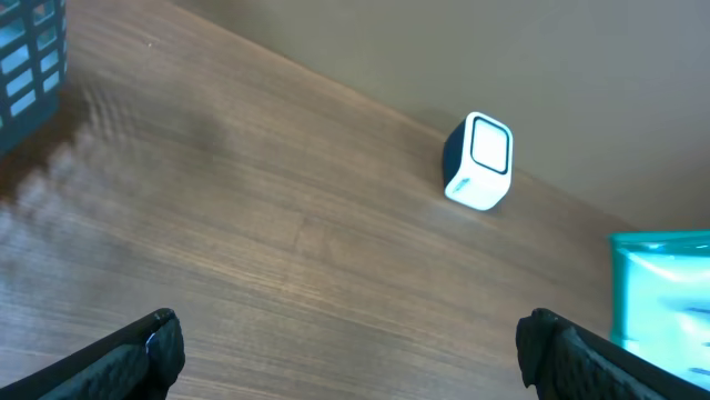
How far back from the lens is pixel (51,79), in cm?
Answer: 31.4 cm
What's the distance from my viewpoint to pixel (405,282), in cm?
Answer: 42.3 cm
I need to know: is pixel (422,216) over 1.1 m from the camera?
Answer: nope
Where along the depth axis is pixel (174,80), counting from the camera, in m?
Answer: 0.447 m
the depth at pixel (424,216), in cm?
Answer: 50.2 cm
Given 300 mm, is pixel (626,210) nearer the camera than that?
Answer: nope
